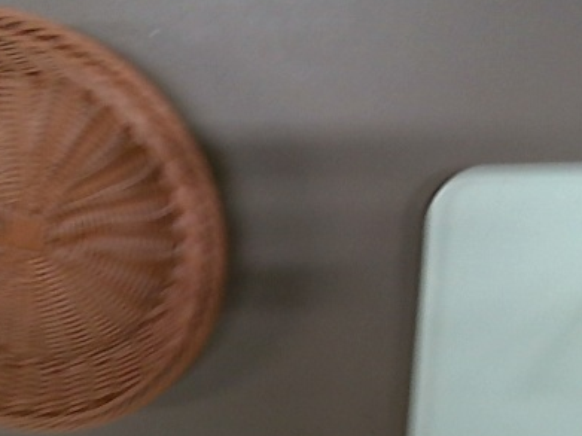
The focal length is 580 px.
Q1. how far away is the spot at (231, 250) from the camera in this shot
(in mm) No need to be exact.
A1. 430

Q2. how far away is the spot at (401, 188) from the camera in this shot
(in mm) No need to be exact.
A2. 420

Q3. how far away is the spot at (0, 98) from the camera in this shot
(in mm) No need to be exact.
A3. 384

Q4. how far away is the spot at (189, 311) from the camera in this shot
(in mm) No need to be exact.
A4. 386

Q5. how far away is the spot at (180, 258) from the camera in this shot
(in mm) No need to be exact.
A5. 409

